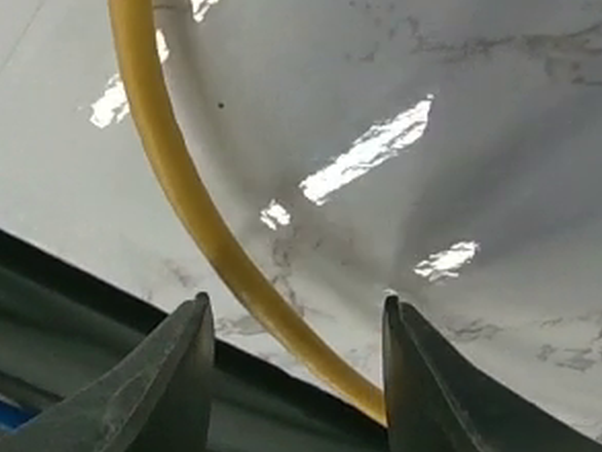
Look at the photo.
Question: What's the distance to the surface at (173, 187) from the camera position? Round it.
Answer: 13cm or so.

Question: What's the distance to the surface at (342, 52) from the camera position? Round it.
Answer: 11cm or so.

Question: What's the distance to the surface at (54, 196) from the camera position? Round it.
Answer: 15cm or so.

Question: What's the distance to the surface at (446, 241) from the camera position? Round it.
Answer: 14cm or so.

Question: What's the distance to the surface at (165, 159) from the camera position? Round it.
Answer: 12cm or so.

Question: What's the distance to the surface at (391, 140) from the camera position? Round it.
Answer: 12cm or so.

